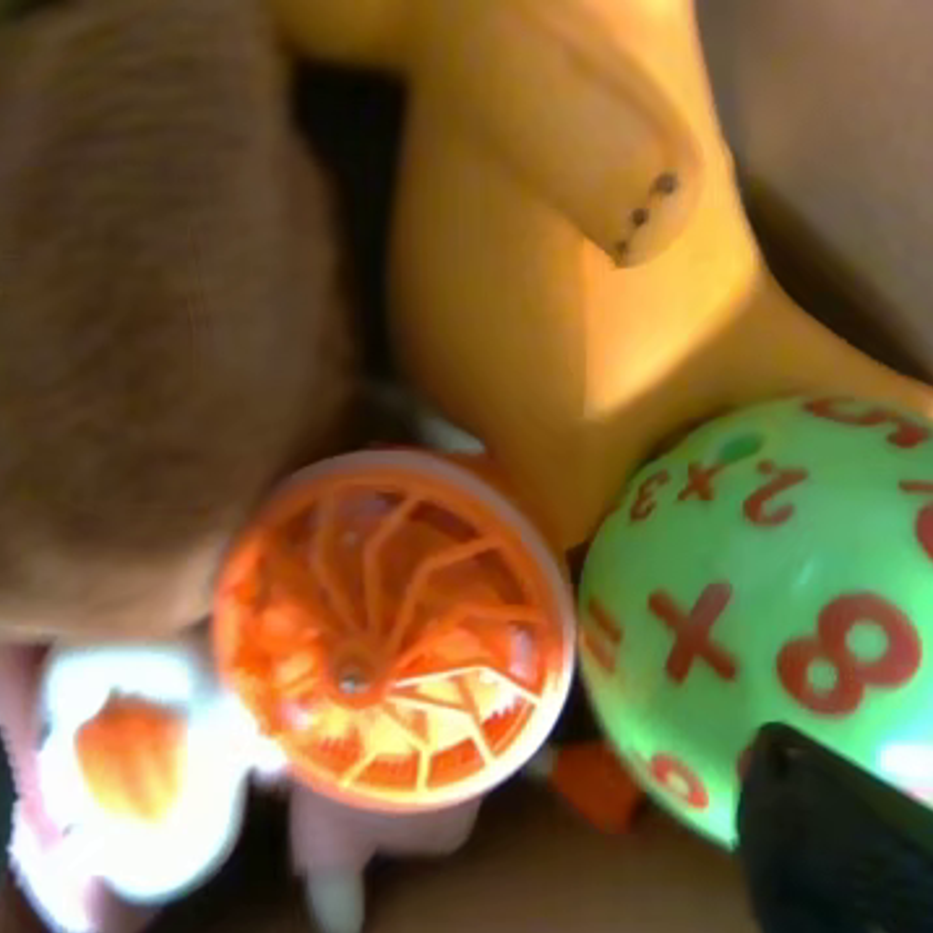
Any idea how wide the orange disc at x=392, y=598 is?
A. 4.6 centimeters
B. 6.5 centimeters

A. 4.6 centimeters

